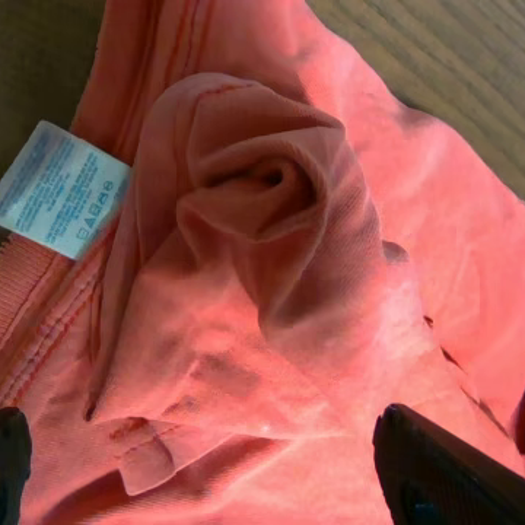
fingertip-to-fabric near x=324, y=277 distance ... 52 mm.
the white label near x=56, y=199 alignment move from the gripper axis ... Left by 41 mm, up by 30 mm.
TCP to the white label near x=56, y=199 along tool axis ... 58 mm.
